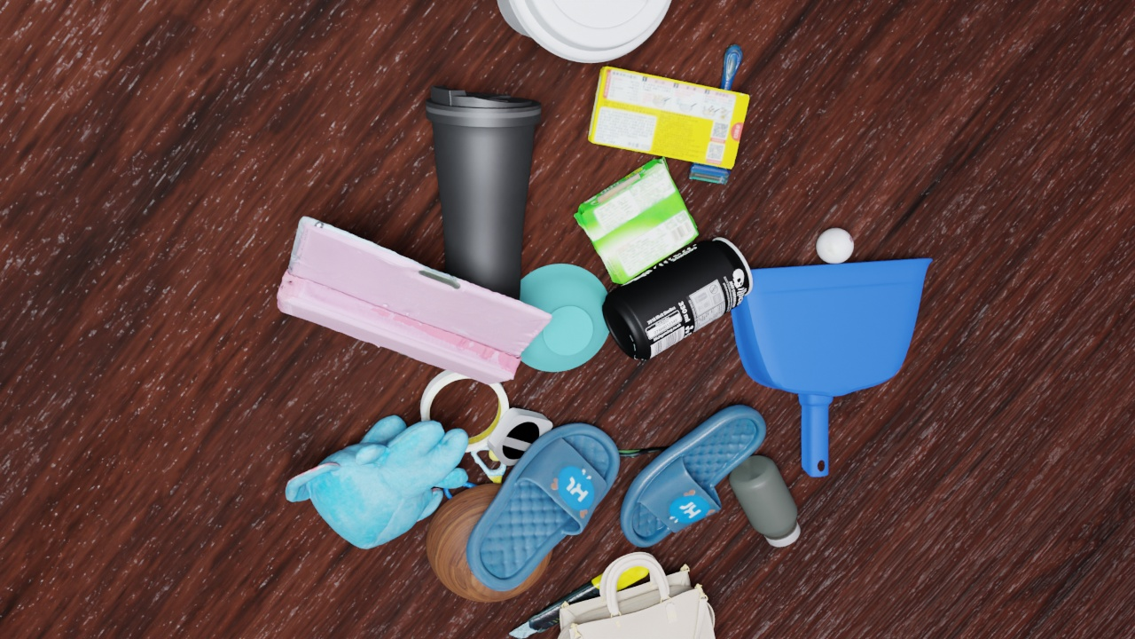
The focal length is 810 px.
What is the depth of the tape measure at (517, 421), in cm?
89.0
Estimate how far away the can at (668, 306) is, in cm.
85.5
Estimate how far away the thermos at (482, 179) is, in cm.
78.3
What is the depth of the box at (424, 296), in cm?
75.6
